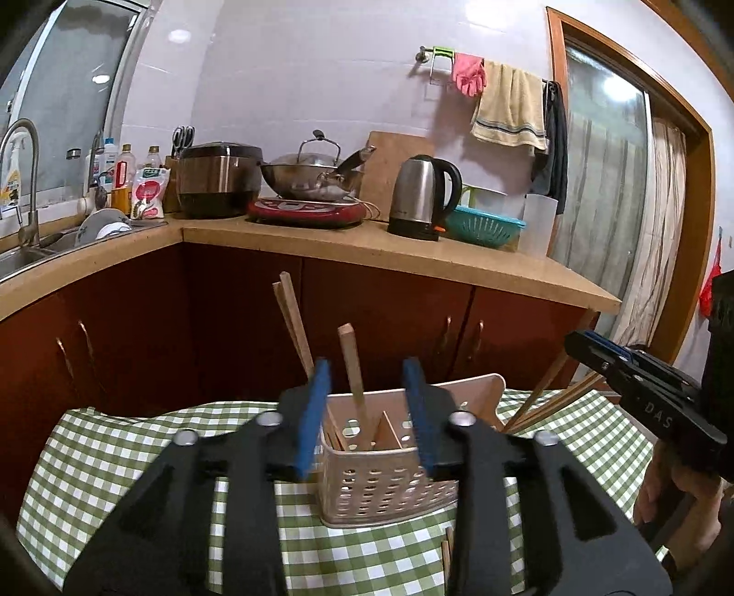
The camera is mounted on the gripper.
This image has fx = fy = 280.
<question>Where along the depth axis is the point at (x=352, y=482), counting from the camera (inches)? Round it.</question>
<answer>Around 7 inches.</answer>
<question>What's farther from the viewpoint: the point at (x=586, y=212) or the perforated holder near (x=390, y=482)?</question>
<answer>The point at (x=586, y=212).</answer>
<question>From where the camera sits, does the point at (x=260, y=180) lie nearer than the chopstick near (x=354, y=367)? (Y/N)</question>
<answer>N.</answer>
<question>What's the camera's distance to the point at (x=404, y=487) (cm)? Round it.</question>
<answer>Around 20 centimeters.</answer>
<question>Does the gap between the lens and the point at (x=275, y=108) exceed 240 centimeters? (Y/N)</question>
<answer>N.</answer>
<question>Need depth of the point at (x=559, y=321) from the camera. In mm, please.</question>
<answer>Around 551 millimeters.</answer>
